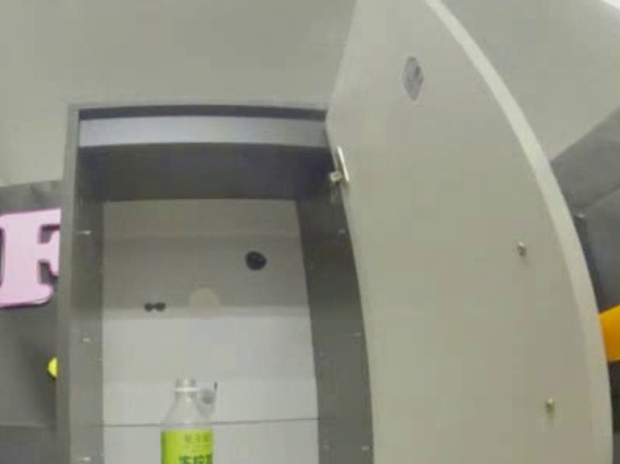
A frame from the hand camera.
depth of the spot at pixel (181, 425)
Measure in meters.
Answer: 0.536
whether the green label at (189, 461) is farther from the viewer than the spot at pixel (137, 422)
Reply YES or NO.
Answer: NO
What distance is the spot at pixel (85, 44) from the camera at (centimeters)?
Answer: 229.2
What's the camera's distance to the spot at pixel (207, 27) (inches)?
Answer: 92.9
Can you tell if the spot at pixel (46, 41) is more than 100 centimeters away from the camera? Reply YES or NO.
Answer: YES
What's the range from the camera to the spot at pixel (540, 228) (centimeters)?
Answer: 35.6
